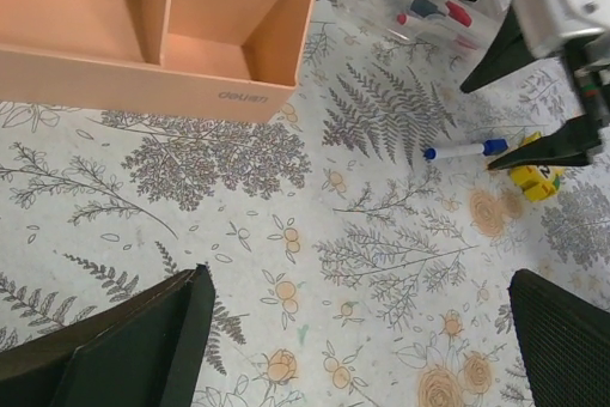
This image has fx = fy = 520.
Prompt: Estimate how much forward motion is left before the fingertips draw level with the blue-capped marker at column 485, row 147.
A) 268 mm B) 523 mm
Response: A)

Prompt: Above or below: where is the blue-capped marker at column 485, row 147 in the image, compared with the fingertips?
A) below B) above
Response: B)

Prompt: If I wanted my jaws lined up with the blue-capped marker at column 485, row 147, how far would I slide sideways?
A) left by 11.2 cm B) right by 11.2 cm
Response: B)

